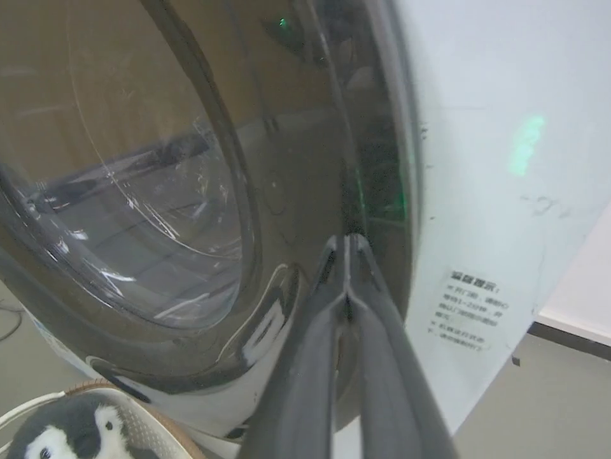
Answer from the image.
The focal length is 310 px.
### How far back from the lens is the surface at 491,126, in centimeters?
11.3 centimeters, roughly.

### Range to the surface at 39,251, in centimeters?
Its depth is about 35.1 centimeters.

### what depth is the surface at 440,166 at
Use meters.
It's about 0.130 meters away.

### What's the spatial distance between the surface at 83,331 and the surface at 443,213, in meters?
They're about 0.374 meters apart.

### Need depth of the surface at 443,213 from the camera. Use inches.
Somewhere near 5.5 inches.

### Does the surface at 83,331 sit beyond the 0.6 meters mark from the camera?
No.

